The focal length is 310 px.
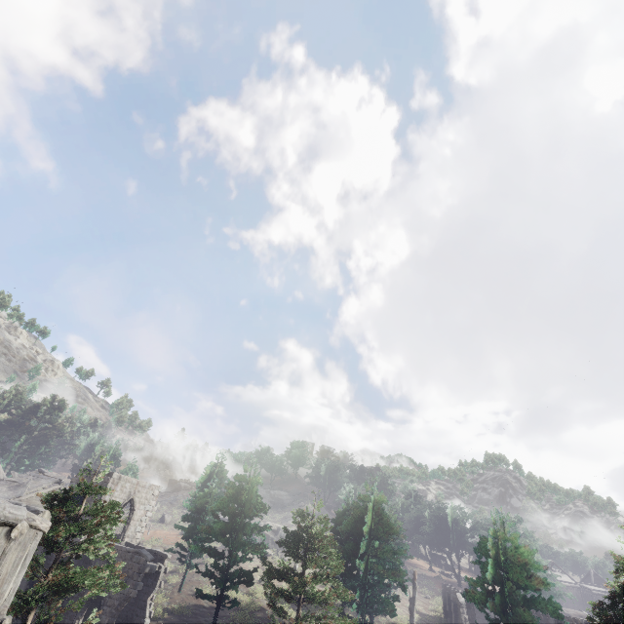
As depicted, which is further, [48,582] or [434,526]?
[434,526]

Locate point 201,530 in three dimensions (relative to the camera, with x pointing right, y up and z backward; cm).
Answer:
(-814, -1610, -2295)

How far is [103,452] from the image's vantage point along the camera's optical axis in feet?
200

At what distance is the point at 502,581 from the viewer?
19.9 meters

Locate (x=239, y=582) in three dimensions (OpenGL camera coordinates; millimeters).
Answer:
(-5271, -19634, -22641)

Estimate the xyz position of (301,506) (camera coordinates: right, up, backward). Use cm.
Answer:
(-256, -4855, -7788)

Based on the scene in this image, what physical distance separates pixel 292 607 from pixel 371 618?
29.6 ft

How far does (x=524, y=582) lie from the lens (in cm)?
1956

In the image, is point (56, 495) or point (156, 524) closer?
point (56, 495)

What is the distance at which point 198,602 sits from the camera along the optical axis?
27641mm

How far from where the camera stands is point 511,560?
2058cm

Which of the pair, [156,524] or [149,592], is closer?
[149,592]

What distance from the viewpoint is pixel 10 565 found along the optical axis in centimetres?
1059

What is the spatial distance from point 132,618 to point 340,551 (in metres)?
16.2

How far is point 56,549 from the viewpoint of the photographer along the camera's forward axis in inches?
523

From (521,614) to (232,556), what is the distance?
1891cm

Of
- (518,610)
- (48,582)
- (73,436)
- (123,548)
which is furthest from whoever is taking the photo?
(73,436)

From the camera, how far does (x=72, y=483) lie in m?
27.1

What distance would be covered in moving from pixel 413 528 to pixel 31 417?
77.3m

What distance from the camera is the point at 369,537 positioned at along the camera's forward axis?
25.2m

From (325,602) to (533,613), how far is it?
2106 cm

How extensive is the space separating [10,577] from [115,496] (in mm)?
18212

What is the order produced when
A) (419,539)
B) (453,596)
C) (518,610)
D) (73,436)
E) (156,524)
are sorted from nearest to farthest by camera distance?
(518,610), (453,596), (156,524), (419,539), (73,436)
